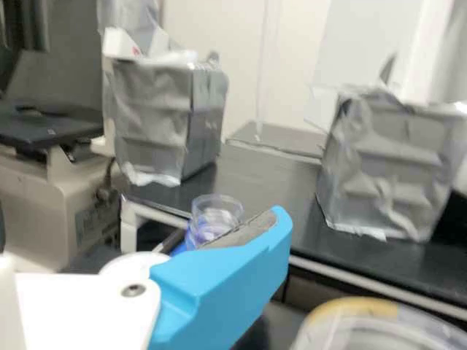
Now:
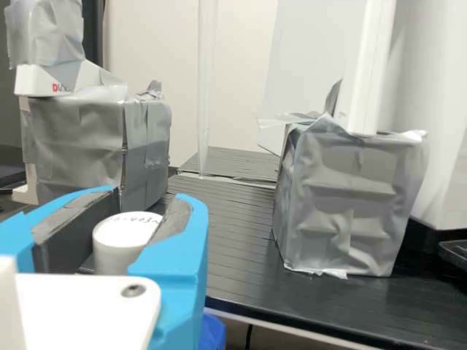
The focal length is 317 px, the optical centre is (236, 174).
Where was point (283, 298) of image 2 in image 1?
[325, 245]
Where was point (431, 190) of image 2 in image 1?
out of view
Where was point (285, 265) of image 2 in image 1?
[328, 224]
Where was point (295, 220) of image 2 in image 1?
[340, 182]
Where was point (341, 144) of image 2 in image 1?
[392, 112]
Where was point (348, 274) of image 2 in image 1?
[387, 237]
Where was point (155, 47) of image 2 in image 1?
[206, 22]
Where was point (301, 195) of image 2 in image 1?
[349, 158]
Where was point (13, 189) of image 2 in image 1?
[92, 142]
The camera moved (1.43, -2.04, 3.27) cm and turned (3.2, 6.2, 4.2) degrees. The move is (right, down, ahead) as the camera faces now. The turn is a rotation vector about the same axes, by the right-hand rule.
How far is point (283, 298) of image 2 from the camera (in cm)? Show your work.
Same point in image 1: (325, 245)
Lens distortion: small
With the camera's turn undone = (325, 245) rotated by (-3.2, -6.2, -4.2) degrees = (295, 256)
Disparity in y = 256 − 298 = -42 px
Pixels from centre = 256 − 174 = 82 px
Depth = (focal length × move down − pixels from centre × move ahead) / disparity = (317 × (-2.04) − 82 × 3.27) / (-42) = (-646.68 − 268.14) / (-42) = -914.82 / (-42) = 21.8 cm
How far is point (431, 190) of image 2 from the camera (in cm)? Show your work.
Same point in image 1: out of view, so can't triangulate
Estimated depth ≈ 26.5 cm
